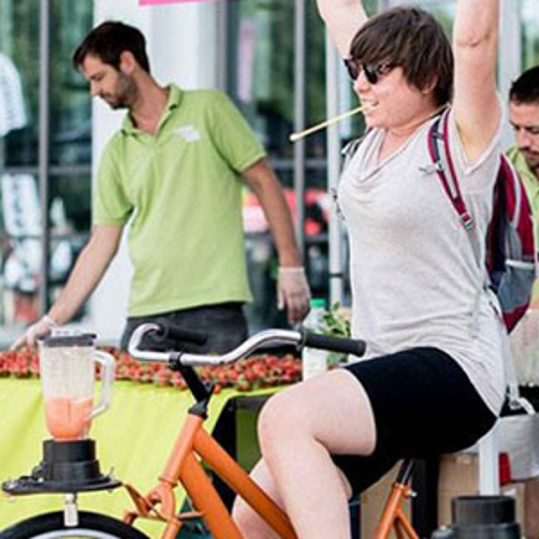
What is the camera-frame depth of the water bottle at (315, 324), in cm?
428.5
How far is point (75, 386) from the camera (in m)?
3.699
